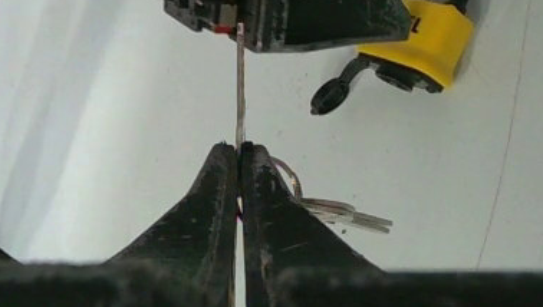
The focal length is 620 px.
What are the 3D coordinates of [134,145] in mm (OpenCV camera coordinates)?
(-105, -7, 468)

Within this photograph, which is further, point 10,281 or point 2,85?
point 2,85

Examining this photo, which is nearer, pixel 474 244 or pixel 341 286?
pixel 341 286

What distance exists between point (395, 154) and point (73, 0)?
410mm

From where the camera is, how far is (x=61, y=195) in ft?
1.730

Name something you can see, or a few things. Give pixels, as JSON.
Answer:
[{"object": "thin metal key", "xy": [240, 86]}]

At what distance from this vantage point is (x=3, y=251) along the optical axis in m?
0.578

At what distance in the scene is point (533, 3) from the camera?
0.276 m

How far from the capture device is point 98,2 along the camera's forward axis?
0.556 meters

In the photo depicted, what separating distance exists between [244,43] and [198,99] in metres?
0.191

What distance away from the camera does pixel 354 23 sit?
0.257m

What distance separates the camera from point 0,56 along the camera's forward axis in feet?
2.272

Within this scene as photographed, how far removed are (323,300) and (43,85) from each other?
612 mm

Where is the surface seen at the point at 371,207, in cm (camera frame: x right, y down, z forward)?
(4.9, 2.6, 31.5)

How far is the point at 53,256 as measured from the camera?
0.514 meters

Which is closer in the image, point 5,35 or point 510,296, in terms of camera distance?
point 510,296

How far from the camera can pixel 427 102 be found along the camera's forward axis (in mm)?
303
